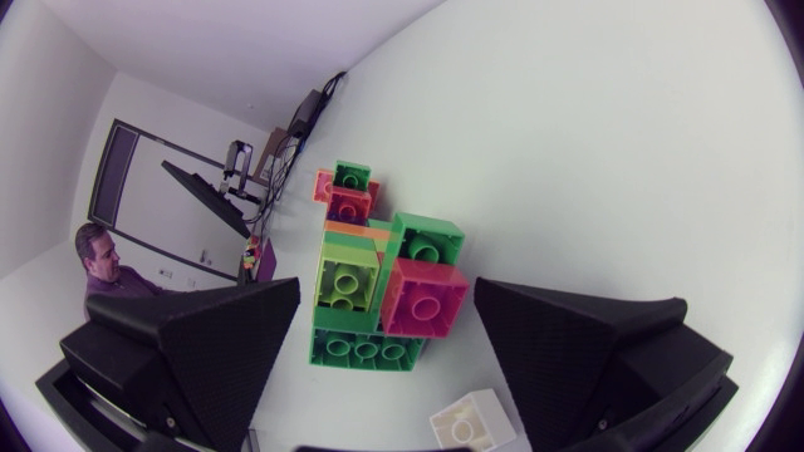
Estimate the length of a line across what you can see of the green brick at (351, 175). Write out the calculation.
Physical size ≈ 3.1 cm
Edge pixels: (334, 172), (368, 179)
Apparent size = √((368 − 334)² + (179 − 172)²) = 35 px
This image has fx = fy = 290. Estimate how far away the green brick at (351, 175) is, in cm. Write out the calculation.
Distance = focal length × physical size / apparent size = 290 × 3.1 / 35 = 25.7 cm
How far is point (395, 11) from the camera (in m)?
0.454
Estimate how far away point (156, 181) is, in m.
2.027
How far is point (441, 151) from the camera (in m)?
0.234
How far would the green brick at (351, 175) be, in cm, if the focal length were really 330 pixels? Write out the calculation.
Distance = focal length × physical size / apparent size = 330 × 3.1 / 35 = 29.2 cm
